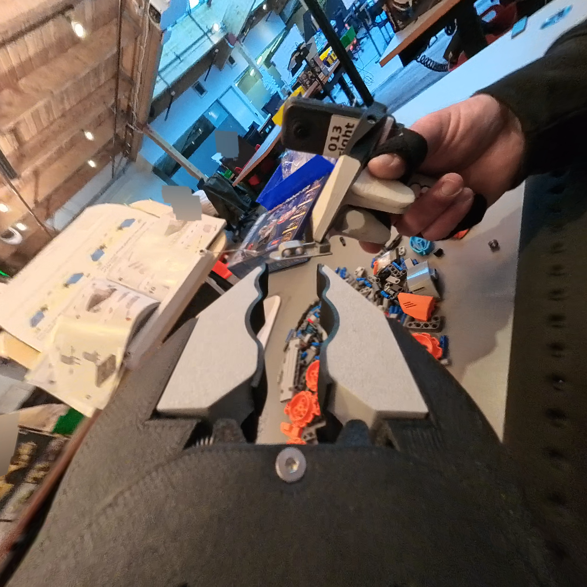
The depth offset of the open instruction booklet seen at x=105, y=270 relative to the grey table seen at x=476, y=286 is 18.0 cm.
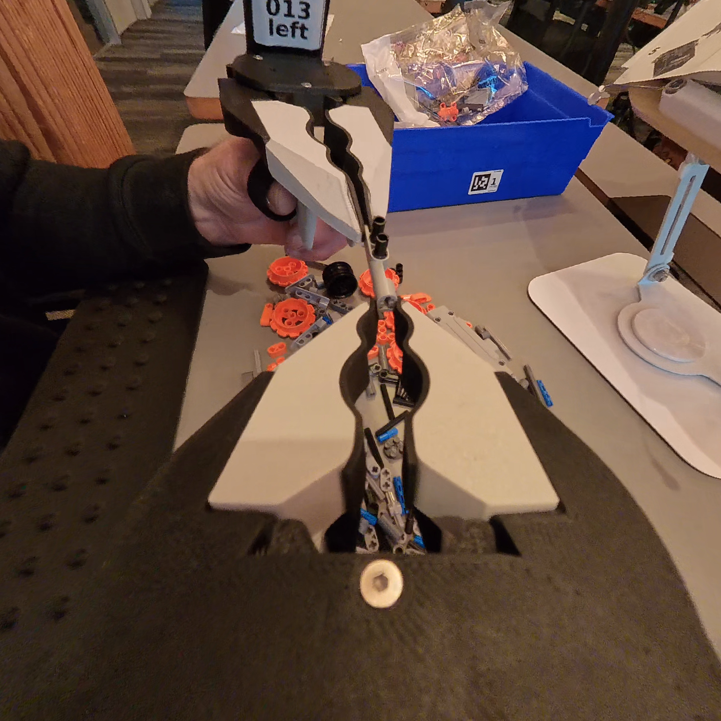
The depth offset of the spot at x=82, y=95 relative to the grey beam seen at x=380, y=280 is 40.2 cm.
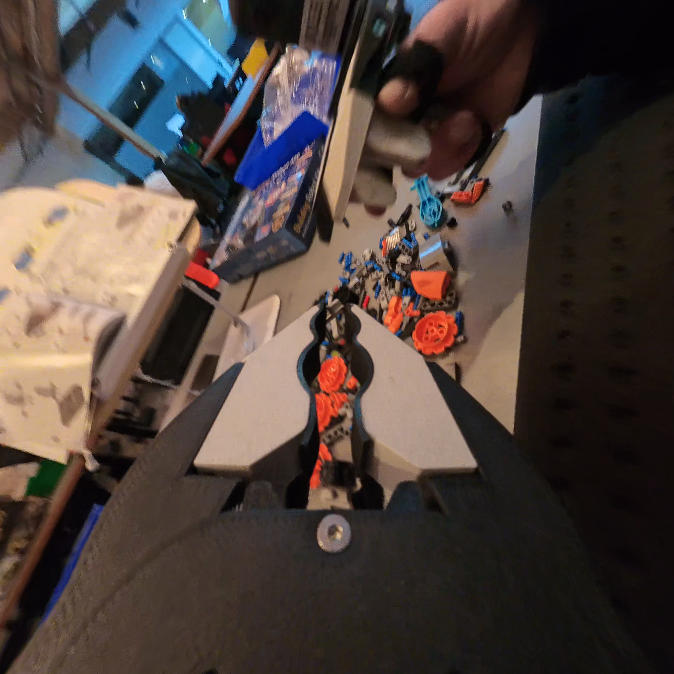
The depth offset of the spot at x=106, y=60 relative to the spot at x=196, y=100 is 218.1 cm.
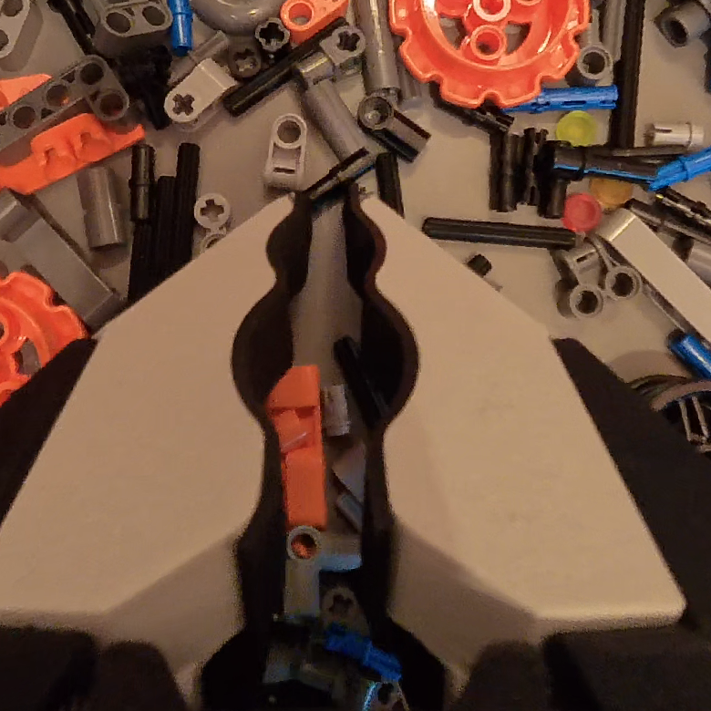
The depth offset of the spot at x=305, y=404 relative to the spot at x=257, y=392 is 4.4 cm.
